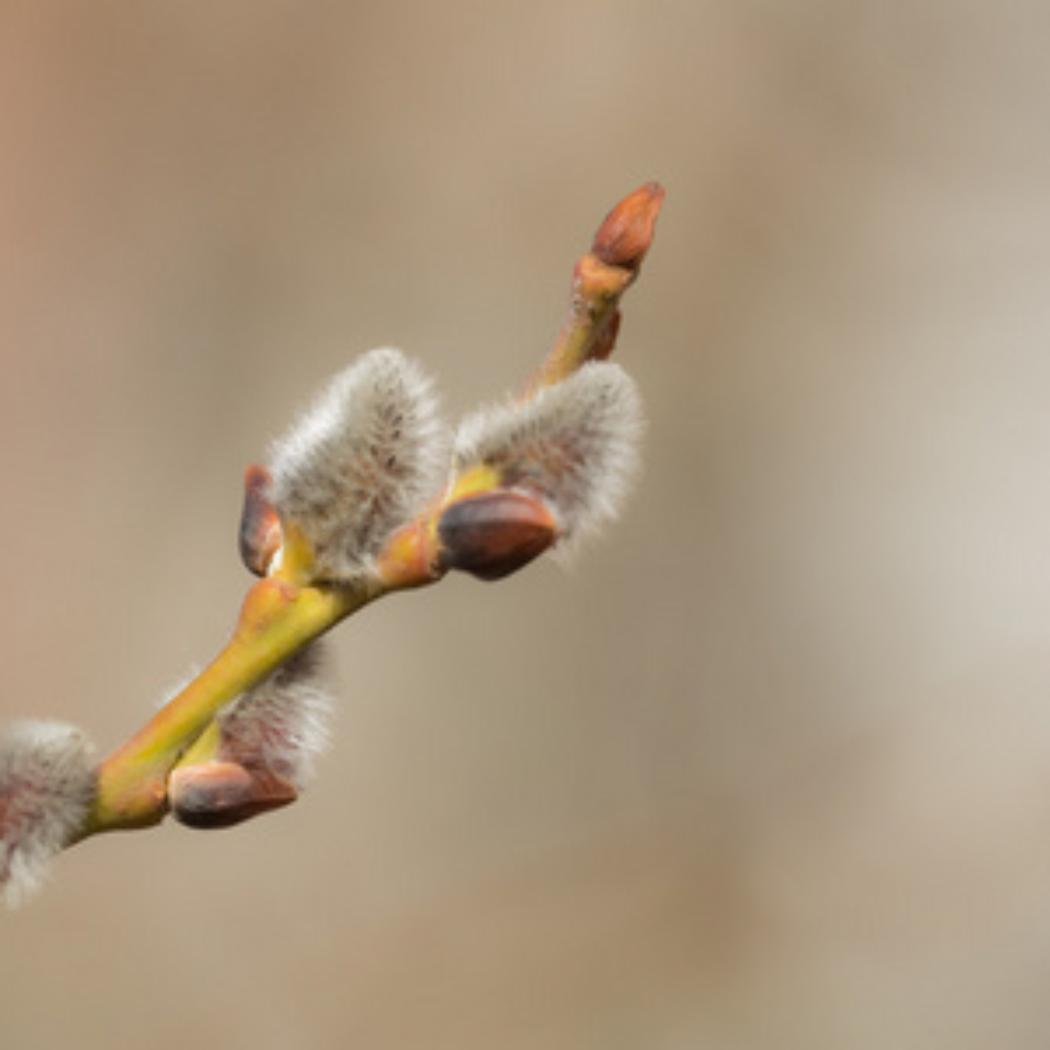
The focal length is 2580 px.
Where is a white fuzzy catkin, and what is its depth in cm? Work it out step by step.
Position in the image: (358, 463)
Edges: (316, 575), (404, 358)
Span in pixels = √((404 - 316)² + (575 - 358)²) = 234 px
Actual span ≈ 1.5 cm
Depth = focal length · actual span / span in pixels = 2580 · 1.5 / 234 = 16.5 cm
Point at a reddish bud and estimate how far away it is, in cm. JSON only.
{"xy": [225, 792], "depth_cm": 16.5}
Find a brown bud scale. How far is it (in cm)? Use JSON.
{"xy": [495, 533], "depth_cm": 15.8}
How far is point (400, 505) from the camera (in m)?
0.166
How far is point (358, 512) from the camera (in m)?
0.165
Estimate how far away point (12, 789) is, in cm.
16.4
